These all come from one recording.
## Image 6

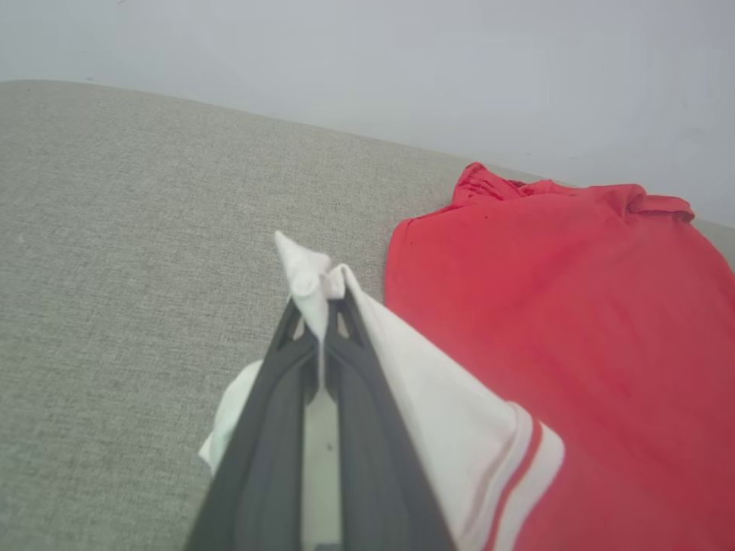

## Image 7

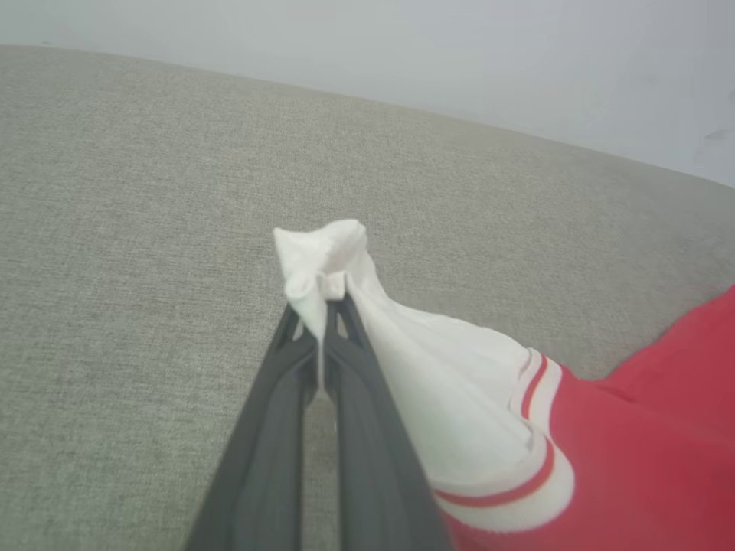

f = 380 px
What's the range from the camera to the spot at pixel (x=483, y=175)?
Around 33.7 centimeters

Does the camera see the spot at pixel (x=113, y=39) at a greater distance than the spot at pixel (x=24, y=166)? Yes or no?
Yes

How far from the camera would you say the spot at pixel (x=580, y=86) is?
Around 60.3 centimeters

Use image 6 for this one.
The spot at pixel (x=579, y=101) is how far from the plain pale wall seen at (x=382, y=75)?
Around 28.9 centimeters

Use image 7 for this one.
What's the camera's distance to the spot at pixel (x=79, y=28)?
Around 45.6 centimeters

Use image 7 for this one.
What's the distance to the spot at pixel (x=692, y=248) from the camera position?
Around 35.5 centimeters

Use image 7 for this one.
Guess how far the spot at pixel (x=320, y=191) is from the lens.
Around 26.0 centimeters

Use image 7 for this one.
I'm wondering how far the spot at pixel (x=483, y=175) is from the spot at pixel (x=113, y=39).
Around 53.3 centimeters

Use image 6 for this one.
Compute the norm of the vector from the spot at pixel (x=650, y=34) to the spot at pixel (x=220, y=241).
Around 61.6 centimeters

